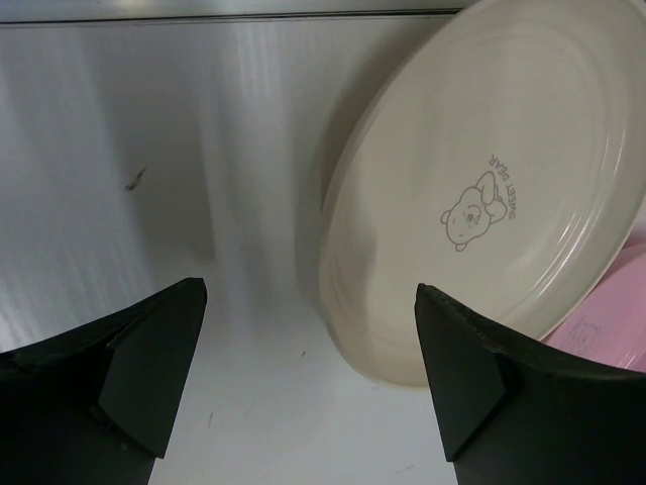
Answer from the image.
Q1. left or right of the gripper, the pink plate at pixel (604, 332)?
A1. right

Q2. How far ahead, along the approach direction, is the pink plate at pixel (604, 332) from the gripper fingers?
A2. 7.6 centimeters

